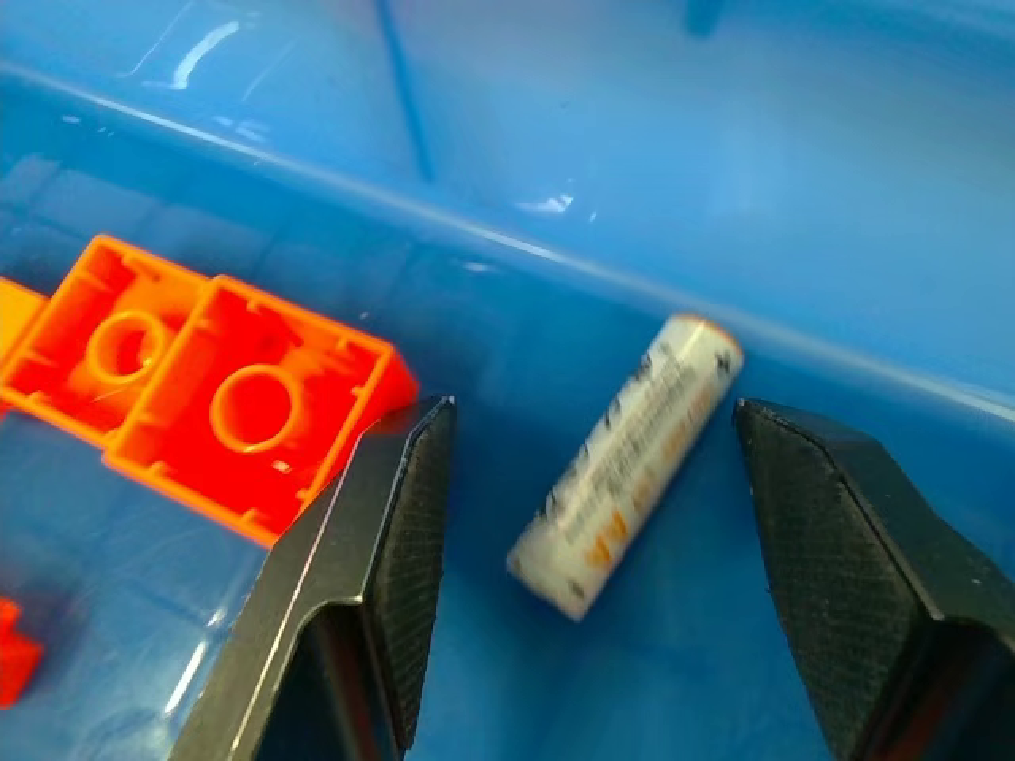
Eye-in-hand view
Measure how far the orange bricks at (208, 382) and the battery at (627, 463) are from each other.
6.9 cm
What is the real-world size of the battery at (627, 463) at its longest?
5.0 cm
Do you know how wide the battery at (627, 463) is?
1.4 cm
